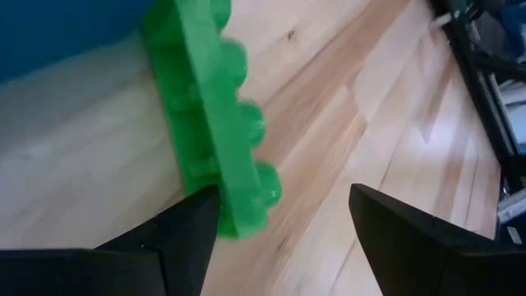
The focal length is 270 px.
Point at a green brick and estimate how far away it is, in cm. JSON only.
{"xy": [215, 124], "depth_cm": 10.6}
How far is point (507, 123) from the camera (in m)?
0.473
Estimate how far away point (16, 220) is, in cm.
9.0
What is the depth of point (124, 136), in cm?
11.5
